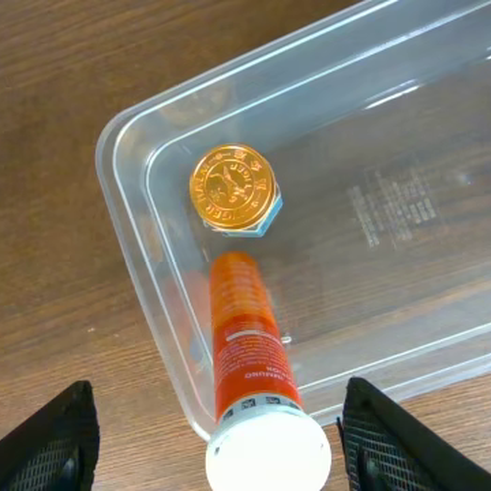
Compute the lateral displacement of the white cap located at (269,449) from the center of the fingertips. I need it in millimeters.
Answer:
Roughly 13 mm right for the white cap located at (269,449).
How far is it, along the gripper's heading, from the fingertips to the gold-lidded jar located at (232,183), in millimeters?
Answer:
The gold-lidded jar located at (232,183) is 124 mm ahead.
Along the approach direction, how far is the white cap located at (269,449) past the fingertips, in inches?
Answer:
It's 0.4 in.
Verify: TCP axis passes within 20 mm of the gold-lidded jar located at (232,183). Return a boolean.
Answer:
true
